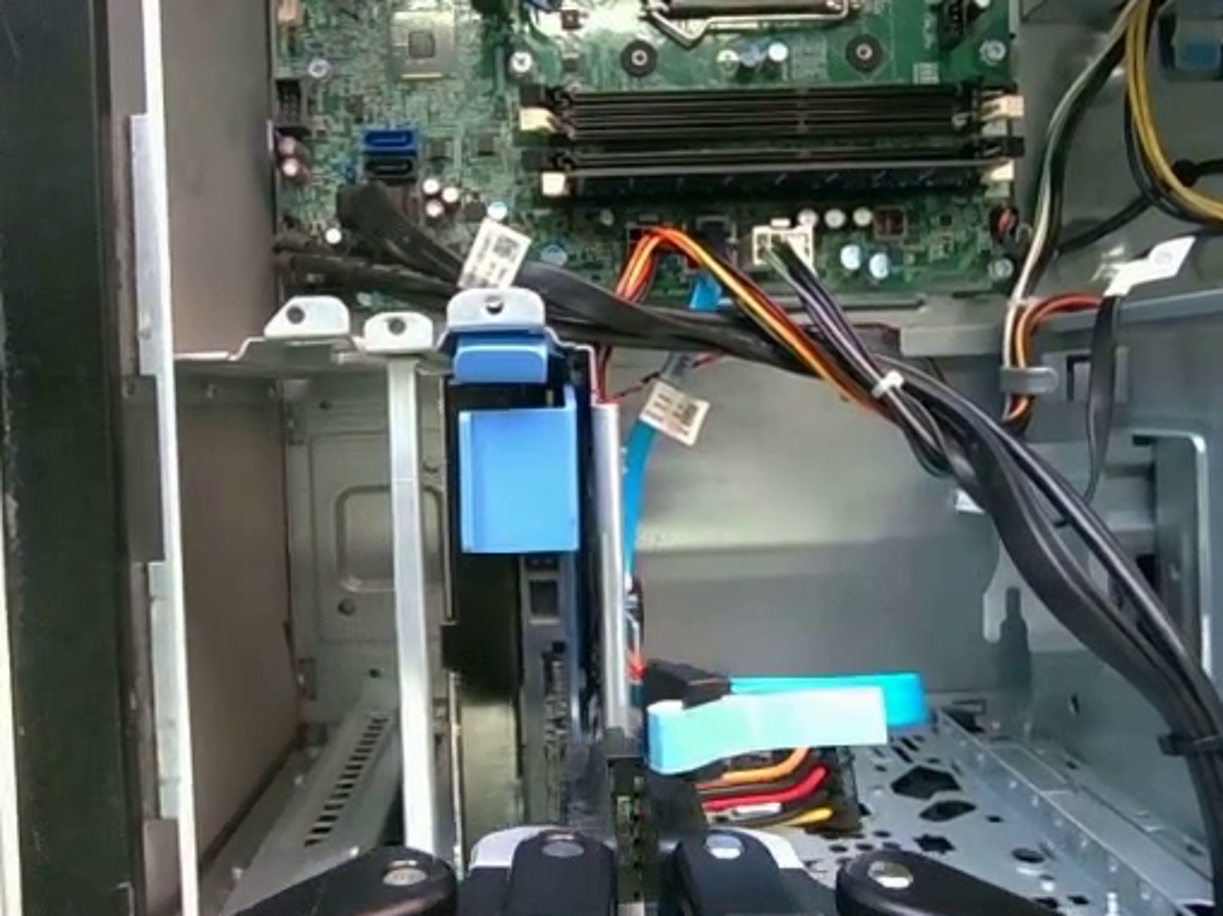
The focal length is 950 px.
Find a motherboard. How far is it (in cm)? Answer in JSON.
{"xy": [570, 32], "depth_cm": 31.3}
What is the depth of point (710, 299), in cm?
27.9
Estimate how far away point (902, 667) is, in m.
0.336
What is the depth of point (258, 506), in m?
0.289
